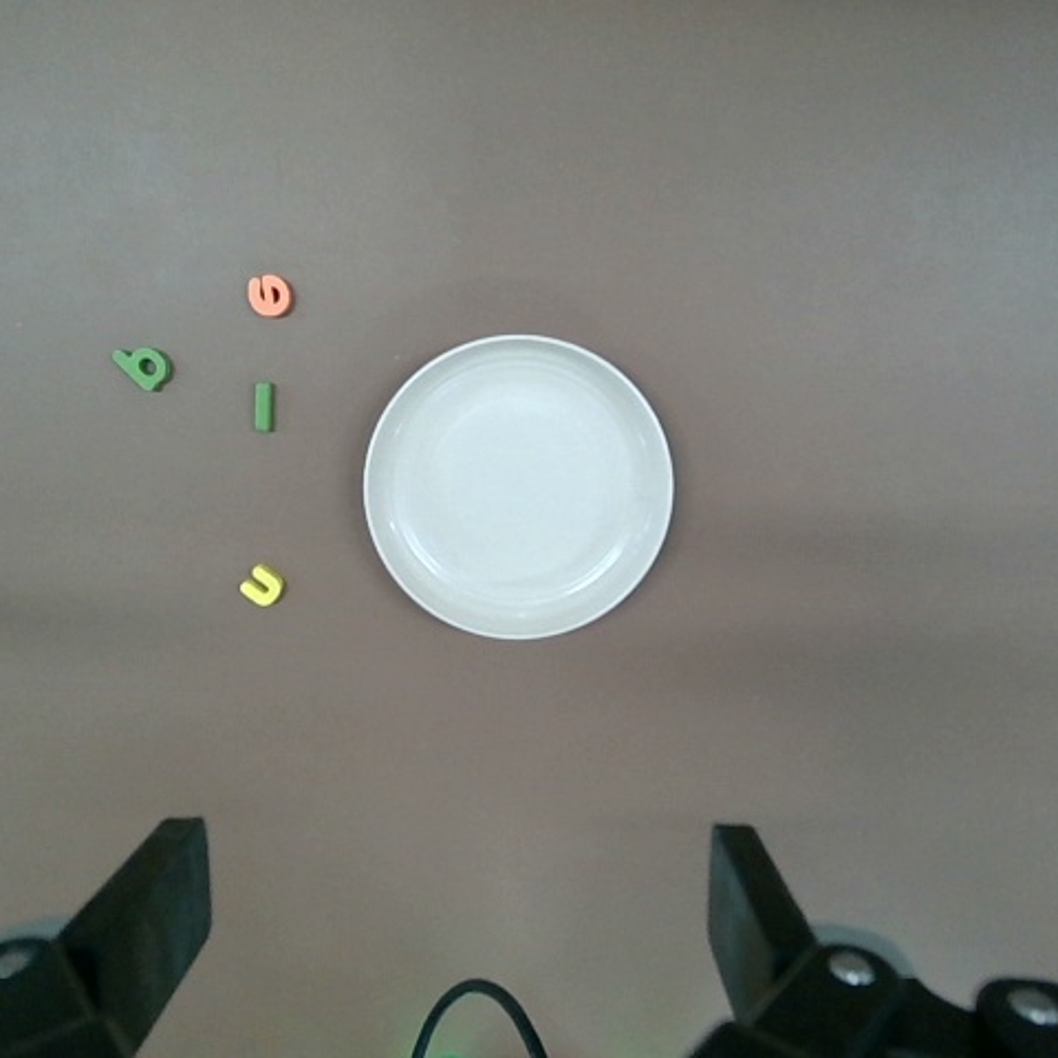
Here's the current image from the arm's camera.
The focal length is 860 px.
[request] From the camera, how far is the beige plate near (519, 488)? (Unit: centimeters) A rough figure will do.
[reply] Depth: 57 centimeters.
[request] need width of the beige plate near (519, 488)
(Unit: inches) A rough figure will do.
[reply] 8 inches wide.
